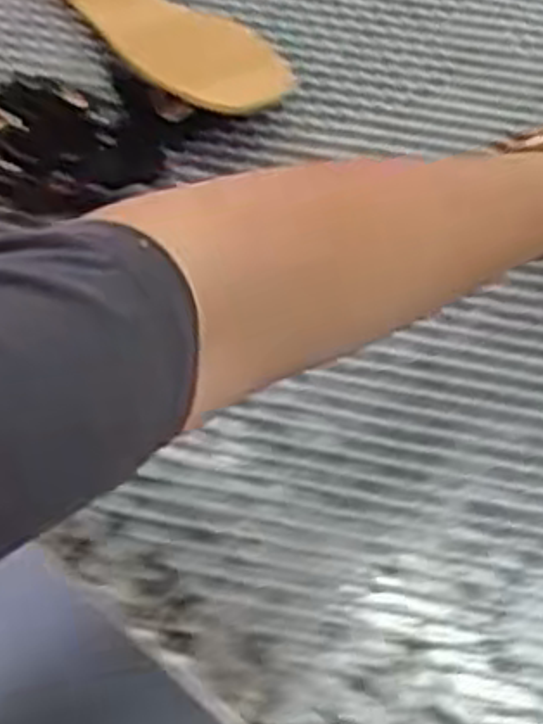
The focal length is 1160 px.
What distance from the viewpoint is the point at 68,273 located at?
1.320 feet

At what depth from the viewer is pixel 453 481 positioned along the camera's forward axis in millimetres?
668

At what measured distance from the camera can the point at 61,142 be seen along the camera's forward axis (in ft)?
2.42

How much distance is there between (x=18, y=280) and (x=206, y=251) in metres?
0.08

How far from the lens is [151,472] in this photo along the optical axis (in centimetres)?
66.5

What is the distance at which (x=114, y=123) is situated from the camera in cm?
76.2

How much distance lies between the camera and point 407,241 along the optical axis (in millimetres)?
494

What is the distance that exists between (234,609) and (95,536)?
89mm

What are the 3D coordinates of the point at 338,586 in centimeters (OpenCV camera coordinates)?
(3.7, 12.2, 63.3)

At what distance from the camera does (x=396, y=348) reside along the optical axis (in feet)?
2.31

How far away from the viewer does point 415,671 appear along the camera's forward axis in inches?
24.05

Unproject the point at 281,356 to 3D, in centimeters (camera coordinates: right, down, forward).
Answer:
(0.4, -0.2, 47.6)

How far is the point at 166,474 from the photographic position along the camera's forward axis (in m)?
0.67

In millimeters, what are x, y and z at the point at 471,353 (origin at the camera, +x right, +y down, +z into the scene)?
(123, -6, 705)

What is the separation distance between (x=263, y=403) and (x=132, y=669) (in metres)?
0.18
